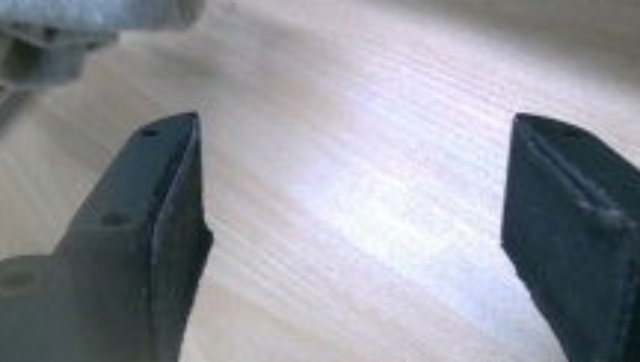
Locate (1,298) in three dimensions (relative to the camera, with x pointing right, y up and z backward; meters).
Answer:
(-0.032, -0.012, -0.064)

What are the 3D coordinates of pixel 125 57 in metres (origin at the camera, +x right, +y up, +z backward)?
(-0.072, 0.046, -0.233)

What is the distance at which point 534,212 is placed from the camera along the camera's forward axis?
9.3cm

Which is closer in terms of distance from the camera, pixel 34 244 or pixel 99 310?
pixel 99 310

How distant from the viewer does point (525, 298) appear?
14.2 centimetres

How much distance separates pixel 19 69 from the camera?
16.3 cm

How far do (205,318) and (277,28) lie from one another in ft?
0.311

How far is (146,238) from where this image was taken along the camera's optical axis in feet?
0.228

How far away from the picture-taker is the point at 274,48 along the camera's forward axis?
0.671 feet

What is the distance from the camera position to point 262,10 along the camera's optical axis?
214 mm

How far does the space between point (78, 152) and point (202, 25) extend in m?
0.062

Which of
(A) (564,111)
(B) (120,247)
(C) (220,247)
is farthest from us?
(C) (220,247)

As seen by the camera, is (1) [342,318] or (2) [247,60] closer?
(1) [342,318]

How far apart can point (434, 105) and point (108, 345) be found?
0.119 metres

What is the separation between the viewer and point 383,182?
6.58 inches

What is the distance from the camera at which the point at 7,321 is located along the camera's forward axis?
2.39 inches

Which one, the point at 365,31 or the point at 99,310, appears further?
the point at 365,31

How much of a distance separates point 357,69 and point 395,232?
0.173ft

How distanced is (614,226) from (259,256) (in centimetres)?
11.3

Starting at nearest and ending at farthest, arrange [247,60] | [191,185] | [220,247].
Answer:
[191,185] < [220,247] < [247,60]

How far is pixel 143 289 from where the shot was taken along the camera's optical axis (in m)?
0.069

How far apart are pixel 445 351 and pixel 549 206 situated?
6.5 cm

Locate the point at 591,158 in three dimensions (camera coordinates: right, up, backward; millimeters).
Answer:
(35, 3, -86)
